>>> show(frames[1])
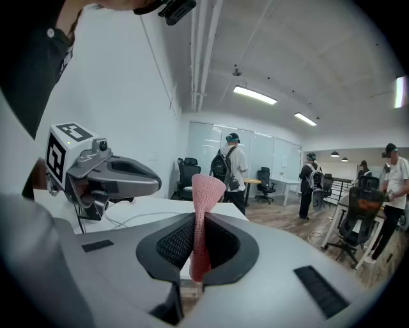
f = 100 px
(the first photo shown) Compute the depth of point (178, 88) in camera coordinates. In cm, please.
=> 196 cm
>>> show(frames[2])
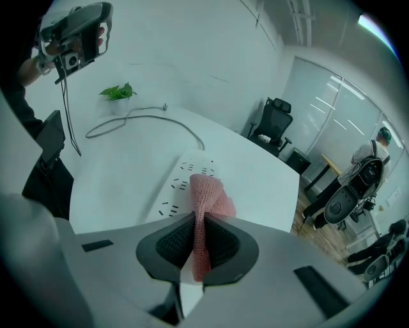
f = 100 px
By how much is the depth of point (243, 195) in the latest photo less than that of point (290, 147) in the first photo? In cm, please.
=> 327 cm
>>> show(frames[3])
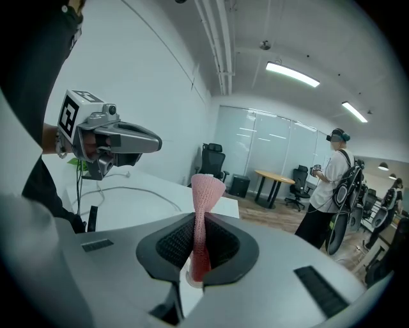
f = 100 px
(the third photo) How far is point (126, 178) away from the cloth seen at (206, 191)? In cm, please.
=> 74 cm
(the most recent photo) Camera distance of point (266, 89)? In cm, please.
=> 218 cm
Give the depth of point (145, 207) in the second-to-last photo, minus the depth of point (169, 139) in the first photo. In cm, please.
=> -169 cm
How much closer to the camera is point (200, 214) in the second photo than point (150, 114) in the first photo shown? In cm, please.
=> 87 cm
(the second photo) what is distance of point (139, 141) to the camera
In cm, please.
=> 26 cm
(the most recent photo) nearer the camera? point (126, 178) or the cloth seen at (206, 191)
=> The cloth seen at (206, 191)
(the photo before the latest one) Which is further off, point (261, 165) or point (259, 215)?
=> Point (261, 165)
